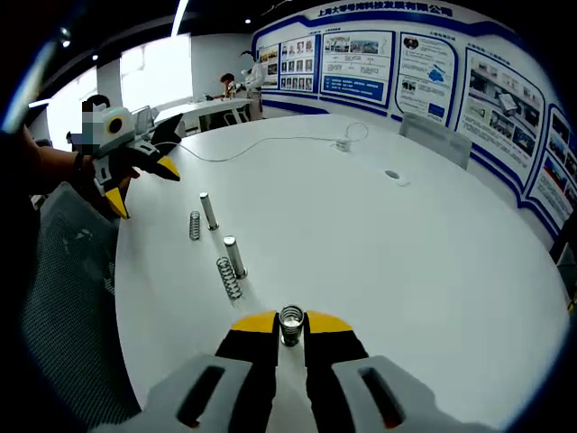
Of the surface at 271,59 and the held spring located at 290,324, which lies nearer to the camera? Tell me briefly.
The held spring located at 290,324 is closest.
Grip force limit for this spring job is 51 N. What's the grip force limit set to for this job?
51 N
Range to the surface at 283,195? Answer in cm. Tell me briefly.
Looks like 32.9cm.
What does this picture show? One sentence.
A fisheye view of a gripper with yellow fingertips over a white table holding small metal pins and springs, in a room with display panels on the wall.
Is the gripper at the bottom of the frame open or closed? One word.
Closed
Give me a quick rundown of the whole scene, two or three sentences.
A big white table fills most of the view, with metal pins and coil springs on its left side and a gripper with yellow-tipped fingers at the near edge. Another yellow-tipped gripper device is at the far left, and a thin white cable runs across the back of the table. Behind it are a wall of blue-and-white display panels and some bright windows.
